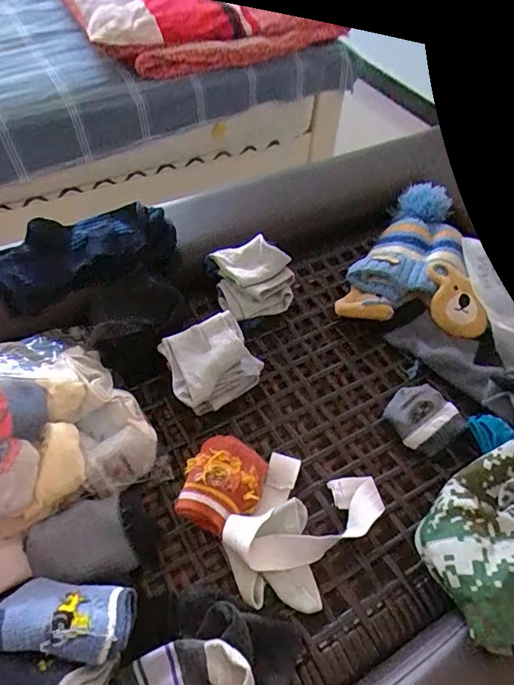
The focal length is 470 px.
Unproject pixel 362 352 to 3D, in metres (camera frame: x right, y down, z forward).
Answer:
(0.143, 0.014, 0.636)

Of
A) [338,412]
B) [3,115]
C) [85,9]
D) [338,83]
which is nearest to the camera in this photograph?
[338,412]

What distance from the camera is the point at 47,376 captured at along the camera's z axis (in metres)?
0.490

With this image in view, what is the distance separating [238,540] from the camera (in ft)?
1.427

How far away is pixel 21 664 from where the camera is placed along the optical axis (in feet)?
1.123

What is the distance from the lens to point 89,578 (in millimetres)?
420

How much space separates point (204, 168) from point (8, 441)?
44.38 inches

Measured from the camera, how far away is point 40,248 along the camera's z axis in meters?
0.589

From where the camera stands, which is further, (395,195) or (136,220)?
(395,195)

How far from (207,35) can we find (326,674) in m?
1.414

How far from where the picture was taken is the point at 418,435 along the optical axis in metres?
0.529

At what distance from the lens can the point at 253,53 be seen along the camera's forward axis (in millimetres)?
1227

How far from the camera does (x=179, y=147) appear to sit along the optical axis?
1266 mm

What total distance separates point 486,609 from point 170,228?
531mm

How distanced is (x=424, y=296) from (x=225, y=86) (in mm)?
905

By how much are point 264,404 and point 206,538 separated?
0.566ft

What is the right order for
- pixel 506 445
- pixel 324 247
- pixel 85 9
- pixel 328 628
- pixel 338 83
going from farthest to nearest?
pixel 338 83, pixel 85 9, pixel 324 247, pixel 506 445, pixel 328 628

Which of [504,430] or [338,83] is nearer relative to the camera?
[504,430]

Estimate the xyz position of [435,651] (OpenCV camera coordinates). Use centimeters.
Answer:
(14.7, 25.5, 38.6)

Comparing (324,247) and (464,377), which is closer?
(464,377)

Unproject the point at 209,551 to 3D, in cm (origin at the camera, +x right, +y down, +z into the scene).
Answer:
(-4.9, 21.5, 48.2)

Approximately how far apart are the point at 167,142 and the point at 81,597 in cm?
112.2

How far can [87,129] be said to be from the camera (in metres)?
1.217
